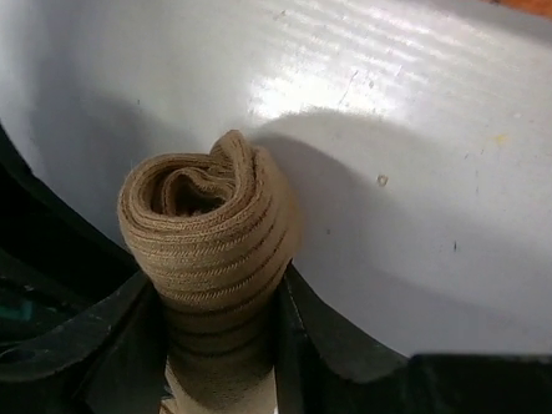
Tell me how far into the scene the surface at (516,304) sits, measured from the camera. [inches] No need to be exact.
It's about 5 inches away.

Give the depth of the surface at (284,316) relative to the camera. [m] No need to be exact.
Around 0.11 metres.

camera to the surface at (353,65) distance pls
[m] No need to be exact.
0.13 metres.

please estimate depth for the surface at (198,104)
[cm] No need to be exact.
Approximately 15 centimetres.

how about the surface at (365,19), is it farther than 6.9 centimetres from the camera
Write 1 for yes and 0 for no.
1

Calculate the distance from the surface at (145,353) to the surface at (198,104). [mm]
Around 82 millimetres.

